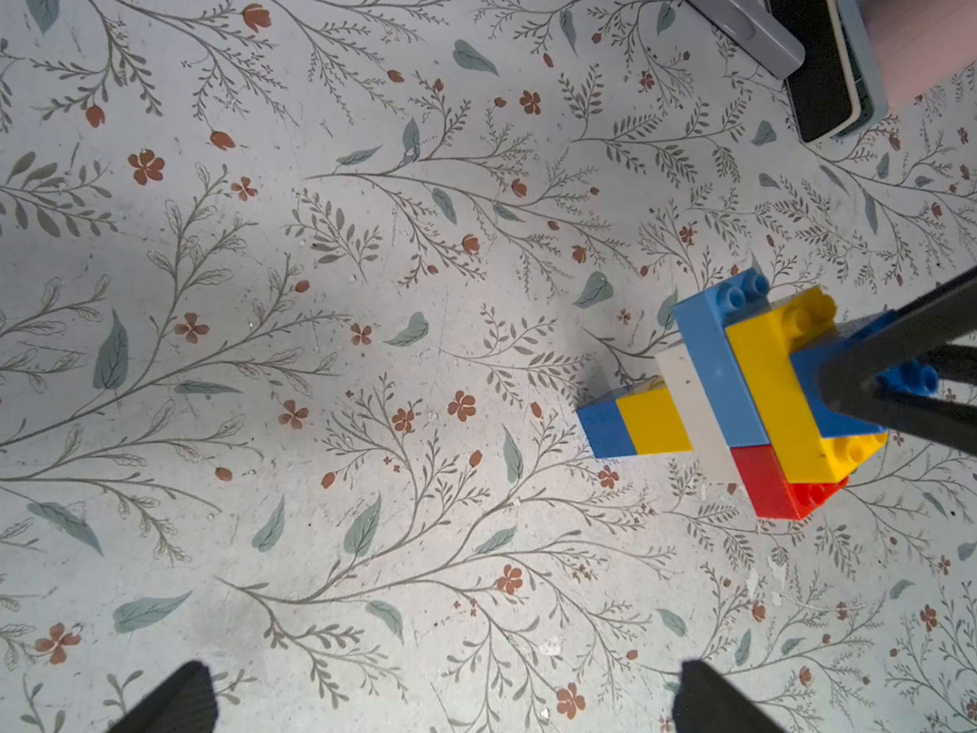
Prompt: Compute the displacement from the fingertips to the blue brick at pixel <734, 301> in the end-effector frame.
Response: Roughly 118mm to the right, 39mm up and 127mm forward.

